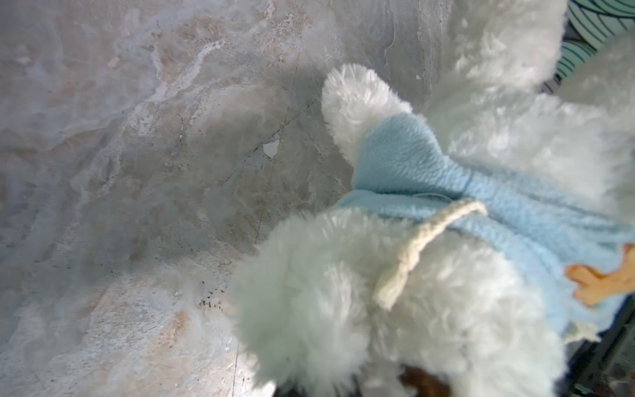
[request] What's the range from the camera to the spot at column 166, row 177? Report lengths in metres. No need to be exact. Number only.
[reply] 0.19
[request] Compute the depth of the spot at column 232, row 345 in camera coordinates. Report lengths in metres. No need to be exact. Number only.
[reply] 0.19
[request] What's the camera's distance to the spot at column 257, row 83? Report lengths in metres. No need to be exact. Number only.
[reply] 0.23
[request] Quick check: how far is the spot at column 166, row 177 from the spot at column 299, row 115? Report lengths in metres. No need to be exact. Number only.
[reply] 0.14
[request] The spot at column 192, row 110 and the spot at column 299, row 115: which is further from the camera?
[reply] spot at column 299, row 115
